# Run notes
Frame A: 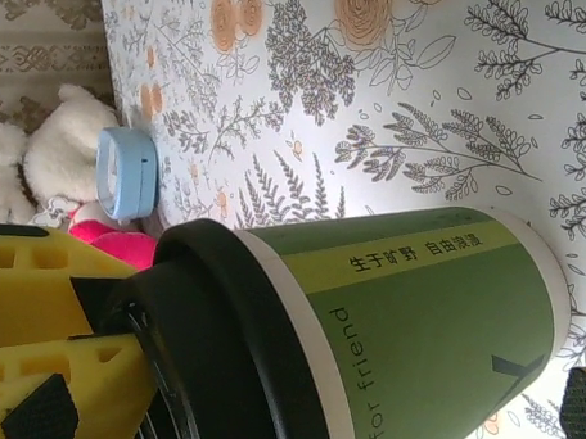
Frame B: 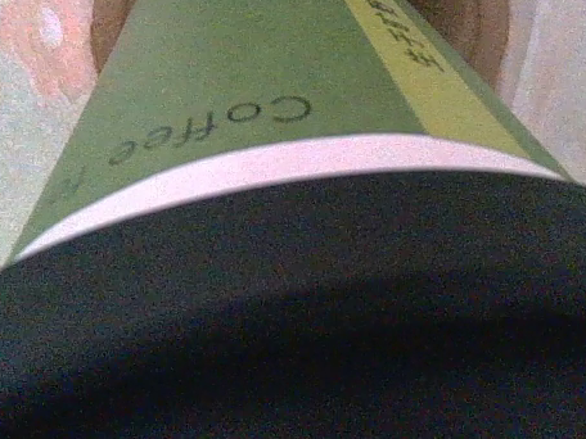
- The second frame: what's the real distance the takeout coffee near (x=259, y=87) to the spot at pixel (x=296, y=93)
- 5 millimetres.
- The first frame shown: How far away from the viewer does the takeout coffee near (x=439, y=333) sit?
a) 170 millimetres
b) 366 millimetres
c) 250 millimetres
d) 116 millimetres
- d) 116 millimetres
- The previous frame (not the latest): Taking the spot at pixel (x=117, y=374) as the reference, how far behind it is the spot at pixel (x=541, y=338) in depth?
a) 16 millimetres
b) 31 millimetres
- b) 31 millimetres
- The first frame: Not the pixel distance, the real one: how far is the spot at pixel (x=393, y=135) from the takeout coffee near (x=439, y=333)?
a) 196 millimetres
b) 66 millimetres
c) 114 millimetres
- c) 114 millimetres
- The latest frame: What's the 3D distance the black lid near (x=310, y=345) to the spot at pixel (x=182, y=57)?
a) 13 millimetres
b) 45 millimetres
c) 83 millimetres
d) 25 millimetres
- b) 45 millimetres
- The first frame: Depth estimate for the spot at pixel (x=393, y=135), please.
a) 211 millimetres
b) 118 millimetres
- a) 211 millimetres
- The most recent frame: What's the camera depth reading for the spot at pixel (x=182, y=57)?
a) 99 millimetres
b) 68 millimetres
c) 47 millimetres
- b) 68 millimetres
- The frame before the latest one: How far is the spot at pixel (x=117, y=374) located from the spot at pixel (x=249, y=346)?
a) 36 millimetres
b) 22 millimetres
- a) 36 millimetres
